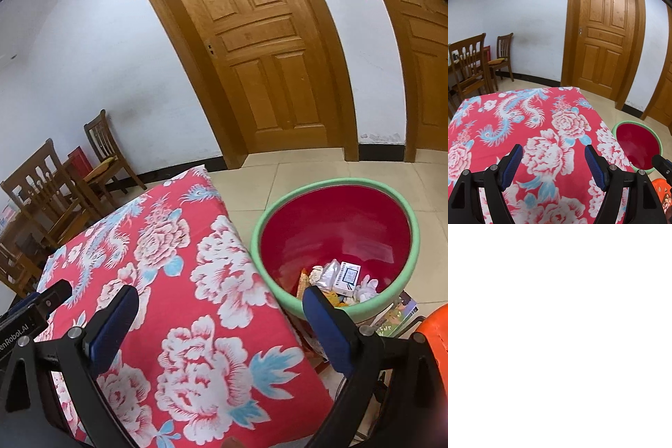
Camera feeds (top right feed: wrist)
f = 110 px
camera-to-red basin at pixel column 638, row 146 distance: 40 cm
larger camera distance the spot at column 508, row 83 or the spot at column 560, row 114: the spot at column 508, row 83
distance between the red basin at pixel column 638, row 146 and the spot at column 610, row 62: 128 cm
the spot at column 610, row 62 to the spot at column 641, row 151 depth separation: 90 cm
